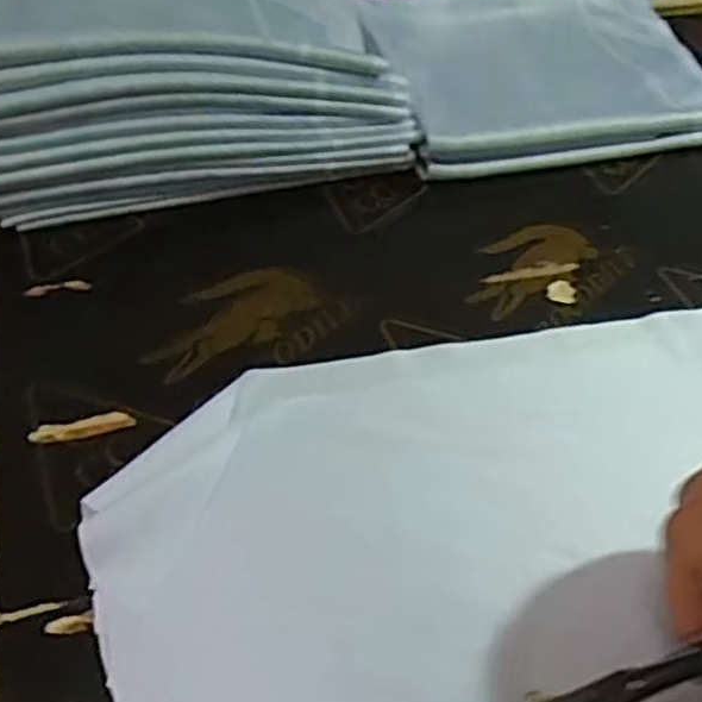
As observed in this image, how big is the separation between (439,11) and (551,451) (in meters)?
0.419

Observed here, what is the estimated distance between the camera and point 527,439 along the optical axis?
1.400 ft

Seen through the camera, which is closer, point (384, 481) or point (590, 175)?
point (384, 481)

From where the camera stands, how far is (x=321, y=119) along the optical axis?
1.736ft

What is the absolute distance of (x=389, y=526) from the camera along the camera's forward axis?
0.395m

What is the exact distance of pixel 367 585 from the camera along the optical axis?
375 mm

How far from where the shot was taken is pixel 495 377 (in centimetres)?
45.3

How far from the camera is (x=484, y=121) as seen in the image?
1.893 feet

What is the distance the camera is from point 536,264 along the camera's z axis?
0.528m

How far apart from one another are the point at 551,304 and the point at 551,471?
0.129 meters

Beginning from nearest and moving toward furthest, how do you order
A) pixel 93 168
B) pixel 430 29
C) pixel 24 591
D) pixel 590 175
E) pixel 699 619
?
pixel 699 619 → pixel 24 591 → pixel 93 168 → pixel 590 175 → pixel 430 29

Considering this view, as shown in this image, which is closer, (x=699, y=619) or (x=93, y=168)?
(x=699, y=619)

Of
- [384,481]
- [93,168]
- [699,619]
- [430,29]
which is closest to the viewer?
[699,619]

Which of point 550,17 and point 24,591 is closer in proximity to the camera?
point 24,591

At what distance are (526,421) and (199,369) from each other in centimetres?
18.2

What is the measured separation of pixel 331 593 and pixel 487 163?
338 mm

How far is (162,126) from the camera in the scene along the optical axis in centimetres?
49.4

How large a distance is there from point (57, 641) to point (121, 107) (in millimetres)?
297

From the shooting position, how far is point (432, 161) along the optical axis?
56.5 cm

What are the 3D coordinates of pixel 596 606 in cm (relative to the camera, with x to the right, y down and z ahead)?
(11.5, 12.0, 37.6)

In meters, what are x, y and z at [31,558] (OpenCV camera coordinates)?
(-0.145, 0.094, 0.372)

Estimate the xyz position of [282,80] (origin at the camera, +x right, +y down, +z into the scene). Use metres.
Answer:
(-0.043, -0.169, 0.505)

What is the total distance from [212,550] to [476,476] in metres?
0.137
